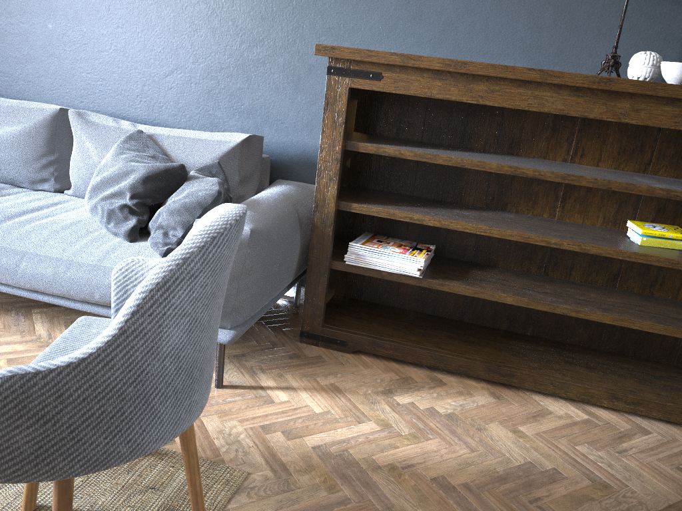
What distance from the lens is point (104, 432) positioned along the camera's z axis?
3.44ft

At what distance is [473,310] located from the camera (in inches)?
103

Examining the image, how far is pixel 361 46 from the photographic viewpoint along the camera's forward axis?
2.47 m

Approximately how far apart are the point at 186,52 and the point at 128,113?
43cm

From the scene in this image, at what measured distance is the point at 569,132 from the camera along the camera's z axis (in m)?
2.31

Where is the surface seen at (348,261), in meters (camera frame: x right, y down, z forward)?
(0.03, -0.01, 2.34)

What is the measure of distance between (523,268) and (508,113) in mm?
647

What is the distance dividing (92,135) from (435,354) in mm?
1698

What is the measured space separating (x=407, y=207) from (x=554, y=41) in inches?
33.5

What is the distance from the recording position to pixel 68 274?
2017 millimetres

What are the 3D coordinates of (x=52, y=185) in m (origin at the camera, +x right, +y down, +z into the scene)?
(-1.30, -0.36, 2.67)

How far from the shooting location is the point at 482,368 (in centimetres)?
228

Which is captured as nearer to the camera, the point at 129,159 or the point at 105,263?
the point at 105,263

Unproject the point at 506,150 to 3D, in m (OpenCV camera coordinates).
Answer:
(0.67, -0.47, 2.39)

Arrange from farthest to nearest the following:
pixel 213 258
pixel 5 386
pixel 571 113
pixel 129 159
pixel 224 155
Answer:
pixel 224 155 > pixel 129 159 > pixel 571 113 > pixel 213 258 > pixel 5 386

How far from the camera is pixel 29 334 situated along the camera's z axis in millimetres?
2263

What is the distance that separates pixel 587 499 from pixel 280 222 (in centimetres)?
133

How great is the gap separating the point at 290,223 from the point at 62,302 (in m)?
0.85

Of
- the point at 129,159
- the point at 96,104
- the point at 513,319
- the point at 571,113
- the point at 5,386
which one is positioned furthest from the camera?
the point at 96,104

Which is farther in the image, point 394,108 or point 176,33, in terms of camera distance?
point 176,33

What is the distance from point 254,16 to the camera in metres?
2.55

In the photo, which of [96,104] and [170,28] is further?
[96,104]

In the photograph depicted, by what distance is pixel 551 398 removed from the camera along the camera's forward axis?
2.25 meters
